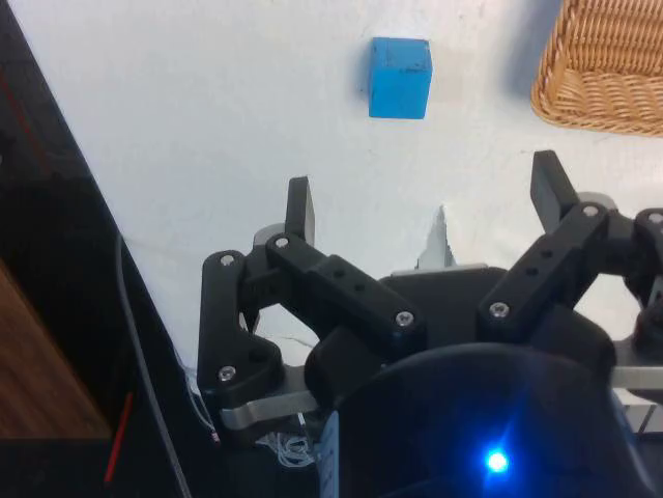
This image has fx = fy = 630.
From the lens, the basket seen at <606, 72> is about 22.1 in away.
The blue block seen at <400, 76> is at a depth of 20.7 in.
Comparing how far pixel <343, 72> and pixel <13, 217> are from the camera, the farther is pixel <13, 217>.
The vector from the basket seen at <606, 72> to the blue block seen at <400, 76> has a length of 7.4 in.
